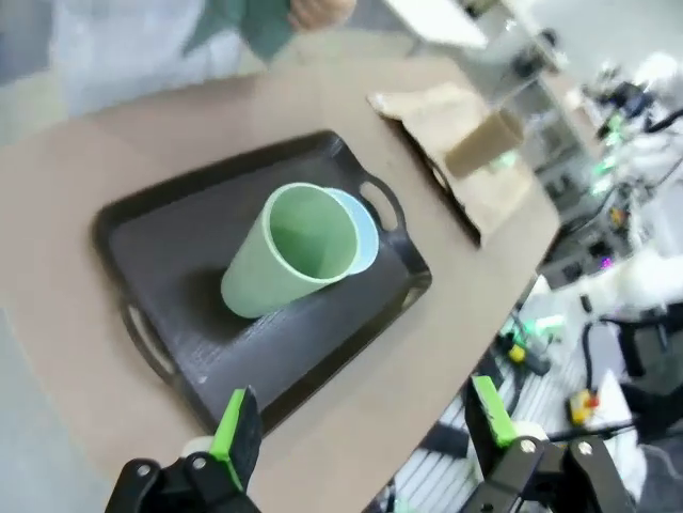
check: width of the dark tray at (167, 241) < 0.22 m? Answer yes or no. no
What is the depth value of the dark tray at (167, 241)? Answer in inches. 15.8 in
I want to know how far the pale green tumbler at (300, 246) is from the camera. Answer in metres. 0.387 m
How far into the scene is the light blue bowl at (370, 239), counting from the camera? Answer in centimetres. 48.7 cm
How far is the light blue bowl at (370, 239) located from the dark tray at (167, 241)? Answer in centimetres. 24.5 cm
